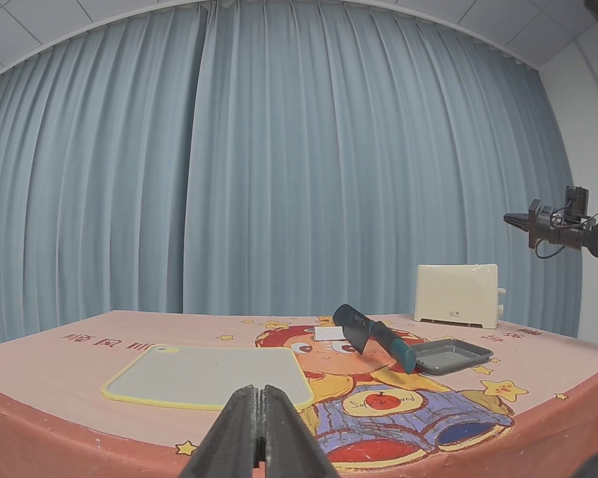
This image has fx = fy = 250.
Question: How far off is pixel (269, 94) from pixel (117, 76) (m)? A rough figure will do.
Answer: Roughly 1.09 meters.

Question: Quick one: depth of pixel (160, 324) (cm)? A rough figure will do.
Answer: About 52 centimeters.

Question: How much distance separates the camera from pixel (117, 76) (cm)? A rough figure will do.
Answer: About 124 centimeters.

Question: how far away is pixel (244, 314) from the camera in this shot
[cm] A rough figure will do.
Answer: Maybe 119 centimeters.

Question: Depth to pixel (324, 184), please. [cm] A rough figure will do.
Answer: I'd estimate 129 centimeters.

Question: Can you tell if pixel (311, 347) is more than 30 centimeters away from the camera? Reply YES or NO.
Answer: YES

